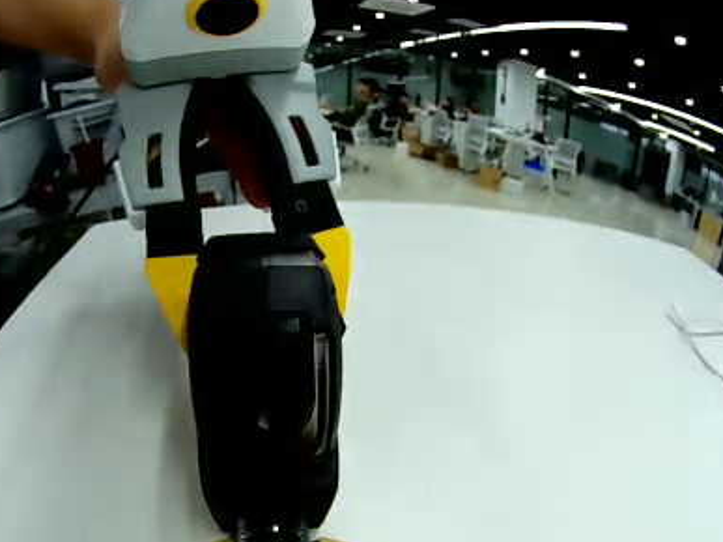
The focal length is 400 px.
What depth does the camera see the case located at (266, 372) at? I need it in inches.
Its depth is about 4.1 in.

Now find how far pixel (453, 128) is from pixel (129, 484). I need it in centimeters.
approx 490.5 cm

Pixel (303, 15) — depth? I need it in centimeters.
That's 13.1 cm.

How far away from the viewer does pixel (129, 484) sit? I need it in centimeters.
Estimated at 12.4 cm.

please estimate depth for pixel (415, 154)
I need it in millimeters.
Estimated at 5041 mm.

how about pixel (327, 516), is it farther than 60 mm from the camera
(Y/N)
Y.

